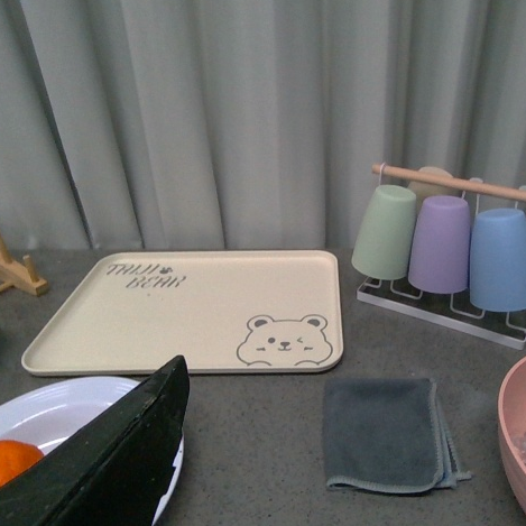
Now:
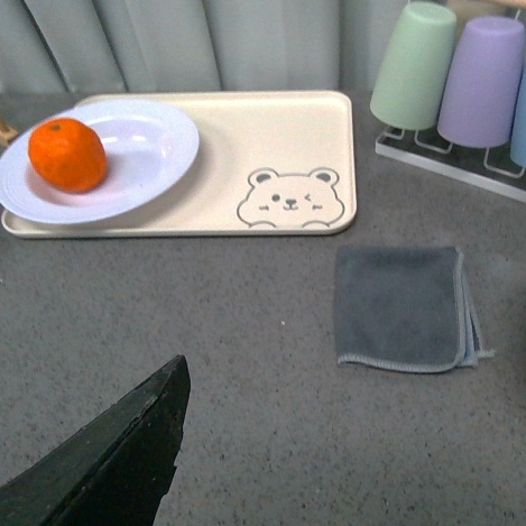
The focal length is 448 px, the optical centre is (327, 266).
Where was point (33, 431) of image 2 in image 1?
hidden
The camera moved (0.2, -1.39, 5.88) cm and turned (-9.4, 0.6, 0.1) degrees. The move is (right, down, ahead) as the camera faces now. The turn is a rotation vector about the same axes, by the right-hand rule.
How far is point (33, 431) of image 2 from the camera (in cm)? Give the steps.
In image 1: hidden, so can't triangulate
Depth ≈ 34.8 cm
